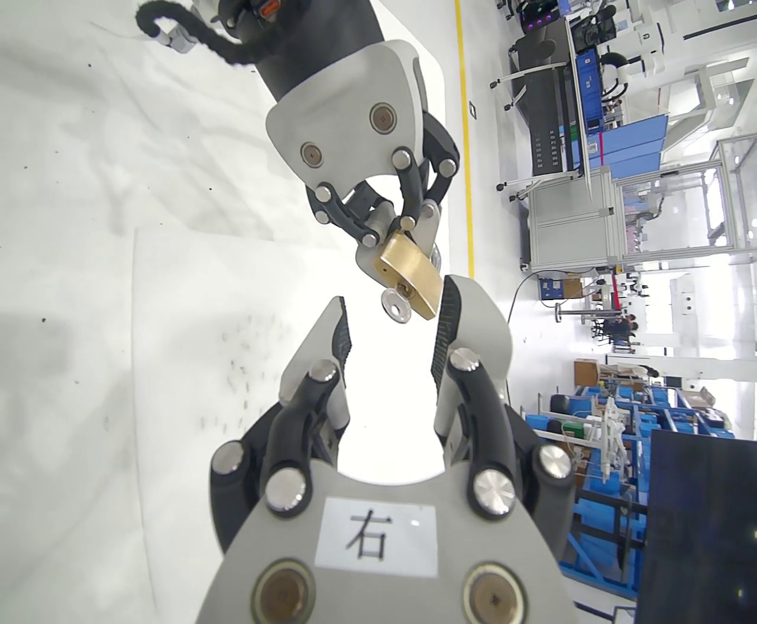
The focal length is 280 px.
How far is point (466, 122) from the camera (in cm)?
236.6
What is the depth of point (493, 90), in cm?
289.0
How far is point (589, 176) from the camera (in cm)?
247.0
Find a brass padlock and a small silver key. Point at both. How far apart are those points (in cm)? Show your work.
Brass padlock: pixel (411, 273), depth: about 14.9 cm
Small silver key: pixel (395, 308), depth: about 14.8 cm
Gap across the image: about 2.0 cm
Depth gap = 14.9 - 14.8 = 0.1 cm
Straight-line distance = sqrt(gap across the image^2 + depth gap^2) = sqrt(2.0^2 + 0.1^2) = 2.0 cm
